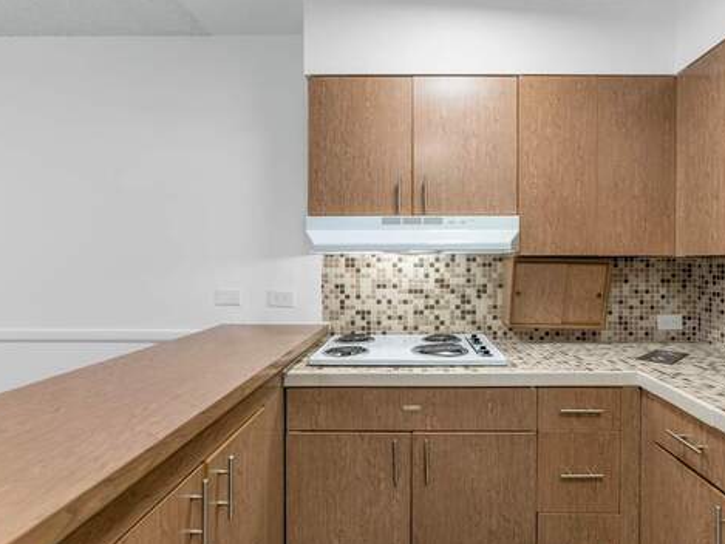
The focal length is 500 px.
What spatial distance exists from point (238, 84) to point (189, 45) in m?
0.31

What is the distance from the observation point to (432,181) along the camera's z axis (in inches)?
81.3

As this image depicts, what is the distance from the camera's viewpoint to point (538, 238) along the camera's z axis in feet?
6.66

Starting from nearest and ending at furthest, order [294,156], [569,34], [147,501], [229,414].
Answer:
[147,501], [229,414], [569,34], [294,156]

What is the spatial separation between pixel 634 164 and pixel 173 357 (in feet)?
6.34

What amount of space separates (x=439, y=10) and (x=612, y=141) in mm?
906

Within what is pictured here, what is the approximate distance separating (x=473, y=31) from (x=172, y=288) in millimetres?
1894

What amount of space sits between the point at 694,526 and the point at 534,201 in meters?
1.24

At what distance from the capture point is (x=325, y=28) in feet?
6.93

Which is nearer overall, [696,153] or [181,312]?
[696,153]

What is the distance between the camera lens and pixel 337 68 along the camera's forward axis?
2.10 metres

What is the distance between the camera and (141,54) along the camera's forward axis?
2.63 metres

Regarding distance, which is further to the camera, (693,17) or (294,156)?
(294,156)

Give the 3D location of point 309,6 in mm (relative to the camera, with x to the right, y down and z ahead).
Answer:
(-215, -1116, 2124)

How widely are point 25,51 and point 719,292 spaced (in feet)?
11.7

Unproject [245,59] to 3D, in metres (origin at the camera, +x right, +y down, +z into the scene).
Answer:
(-0.58, -1.08, 2.59)

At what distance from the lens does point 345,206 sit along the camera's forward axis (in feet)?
6.89

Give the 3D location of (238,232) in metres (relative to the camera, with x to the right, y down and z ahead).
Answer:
(-0.62, -0.20, 2.61)

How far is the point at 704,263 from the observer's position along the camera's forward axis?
221 centimetres

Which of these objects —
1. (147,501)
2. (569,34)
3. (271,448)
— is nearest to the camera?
(147,501)

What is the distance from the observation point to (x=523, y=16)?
203cm

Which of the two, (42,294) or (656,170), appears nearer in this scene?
(656,170)

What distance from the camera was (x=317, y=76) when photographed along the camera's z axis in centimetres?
212
